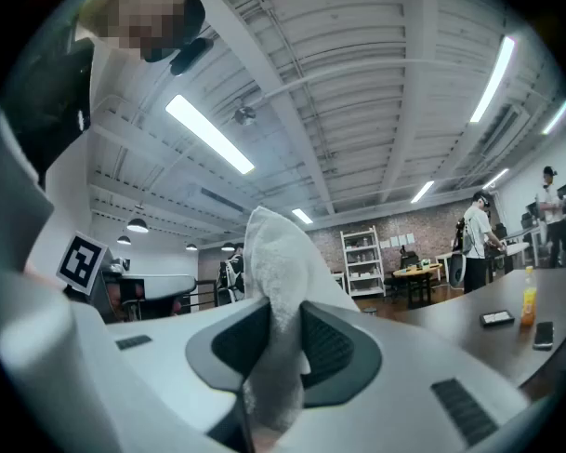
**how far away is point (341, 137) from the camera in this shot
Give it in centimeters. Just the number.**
196

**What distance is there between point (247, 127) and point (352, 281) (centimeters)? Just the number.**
478

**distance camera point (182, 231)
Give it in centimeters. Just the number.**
538

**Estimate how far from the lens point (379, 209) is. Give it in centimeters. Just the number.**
415

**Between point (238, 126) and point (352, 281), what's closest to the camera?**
point (238, 126)

